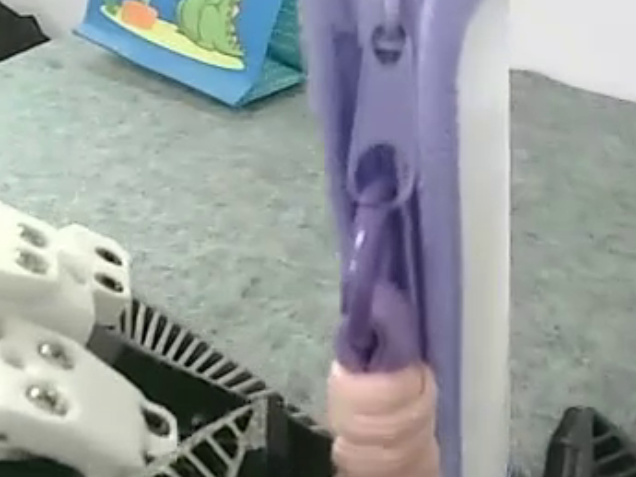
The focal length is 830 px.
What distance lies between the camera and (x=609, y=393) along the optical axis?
0.33 meters

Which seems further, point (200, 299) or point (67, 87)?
point (67, 87)

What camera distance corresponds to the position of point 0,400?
107 mm

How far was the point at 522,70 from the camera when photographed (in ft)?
1.84

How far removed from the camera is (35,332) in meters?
0.12

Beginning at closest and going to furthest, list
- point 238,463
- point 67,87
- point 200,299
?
point 238,463 < point 200,299 < point 67,87

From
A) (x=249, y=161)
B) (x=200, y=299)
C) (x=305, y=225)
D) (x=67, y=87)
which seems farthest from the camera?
(x=67, y=87)

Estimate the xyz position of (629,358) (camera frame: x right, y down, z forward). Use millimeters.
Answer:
(129, 50, 340)

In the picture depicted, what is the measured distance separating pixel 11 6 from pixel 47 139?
54.1cm

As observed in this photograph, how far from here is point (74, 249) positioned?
148 mm

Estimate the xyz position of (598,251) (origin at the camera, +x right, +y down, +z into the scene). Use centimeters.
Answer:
(13.6, 0.6, 39.9)

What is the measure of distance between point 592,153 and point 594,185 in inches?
1.34

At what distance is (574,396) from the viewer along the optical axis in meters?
0.33

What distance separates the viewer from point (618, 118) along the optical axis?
1.642 ft

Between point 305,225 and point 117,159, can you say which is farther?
point 117,159

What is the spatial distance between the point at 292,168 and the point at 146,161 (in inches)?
3.69

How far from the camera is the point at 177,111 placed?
1.863 feet

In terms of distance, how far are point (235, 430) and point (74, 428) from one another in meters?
0.03

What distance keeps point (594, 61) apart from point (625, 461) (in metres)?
0.46

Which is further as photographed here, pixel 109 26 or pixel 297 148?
pixel 109 26

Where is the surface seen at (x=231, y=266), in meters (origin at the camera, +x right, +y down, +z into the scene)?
(-0.044, 0.014, 0.420)

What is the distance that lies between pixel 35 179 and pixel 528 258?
299 millimetres

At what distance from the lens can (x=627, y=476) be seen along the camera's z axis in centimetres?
10.8
